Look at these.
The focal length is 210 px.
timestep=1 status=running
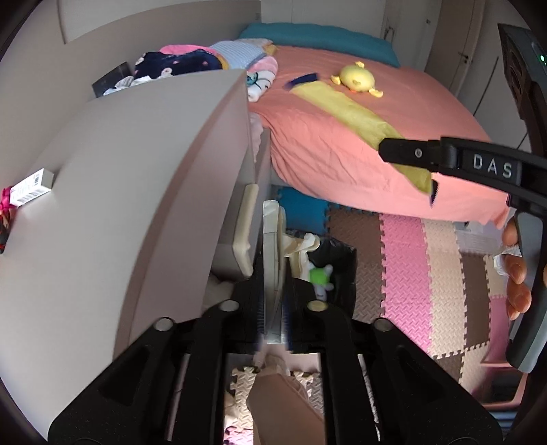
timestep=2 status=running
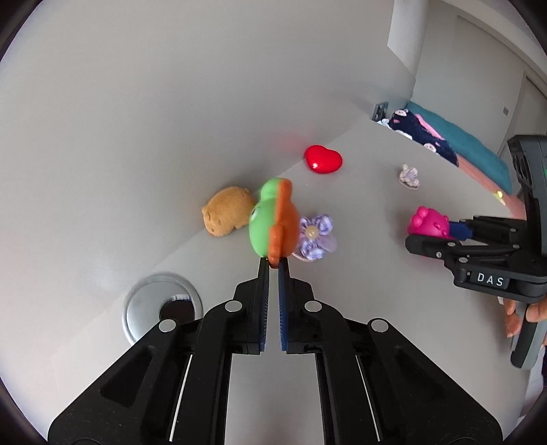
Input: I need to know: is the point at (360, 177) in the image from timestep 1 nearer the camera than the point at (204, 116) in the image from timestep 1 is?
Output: nope
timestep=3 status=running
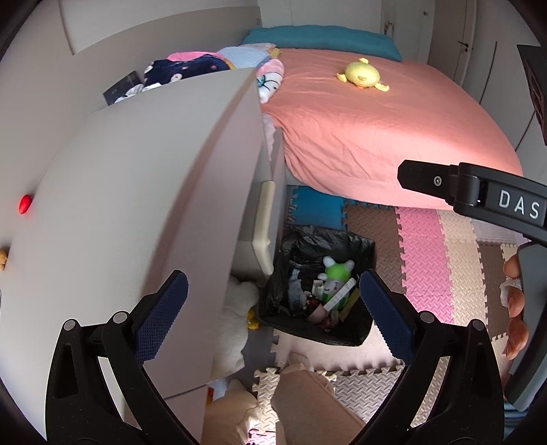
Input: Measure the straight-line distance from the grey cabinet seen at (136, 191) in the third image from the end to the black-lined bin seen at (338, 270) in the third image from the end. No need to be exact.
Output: roughly 73 cm
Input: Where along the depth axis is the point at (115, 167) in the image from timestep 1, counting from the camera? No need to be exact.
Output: roughly 18 cm
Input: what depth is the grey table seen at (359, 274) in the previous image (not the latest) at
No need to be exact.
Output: roughly 16 cm
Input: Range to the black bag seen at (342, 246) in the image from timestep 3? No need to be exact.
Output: roughly 73 cm
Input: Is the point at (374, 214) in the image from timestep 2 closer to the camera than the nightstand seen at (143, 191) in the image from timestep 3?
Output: nope
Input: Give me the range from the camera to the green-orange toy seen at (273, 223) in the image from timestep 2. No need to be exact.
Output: roughly 11 cm
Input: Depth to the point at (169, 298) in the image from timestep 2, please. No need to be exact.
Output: roughly 13 cm
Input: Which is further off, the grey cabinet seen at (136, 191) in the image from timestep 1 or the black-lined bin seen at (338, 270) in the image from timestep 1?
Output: the black-lined bin
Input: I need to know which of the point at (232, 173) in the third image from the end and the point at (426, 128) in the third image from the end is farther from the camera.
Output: the point at (426, 128) in the third image from the end
